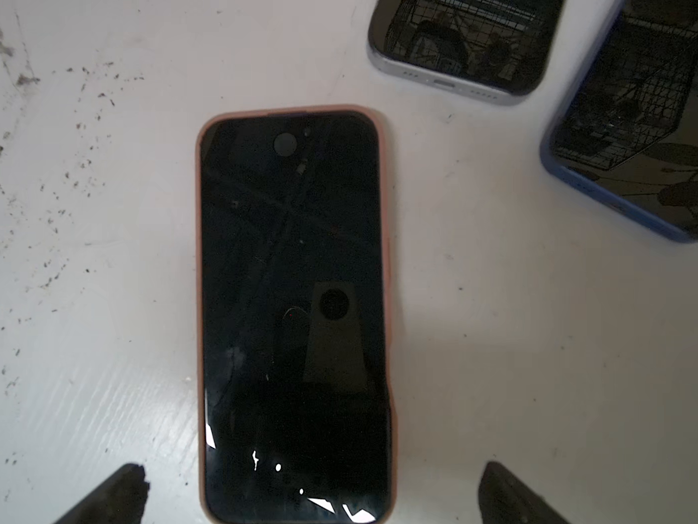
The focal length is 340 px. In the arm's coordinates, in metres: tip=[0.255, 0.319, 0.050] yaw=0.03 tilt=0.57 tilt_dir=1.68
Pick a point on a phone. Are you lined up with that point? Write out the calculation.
Phone: at (297, 454)
Spot straight below the gripper: (311, 444)
Gap right in the image ≈ -0.006 m
Gap up in the image ≈ -0.004 m
Image right, in the arm's axes = (cos(yaw), sin(yaw)) = (cos(0.03), sin(0.03)) = (1.000, 0.030)
Image up, in the arm's axes = (-sin(yaw), cos(yaw)) = (-0.030, 1.000)
Move = gap right · image right + gap up · image up = -0.006 · (1.000, 0.030) + (-0.004) · (-0.030, 1.000) = (-0.006, -0.004) m
Goal = tip + move = (0.255, 0.319) + (-0.006, -0.004) = (0.249, 0.315) m
Length of the move = √((-0.006)² + (-0.004)²) = 0.007 m
Lined up (within 0.02 m)? 0.007 < 0.02, so yes
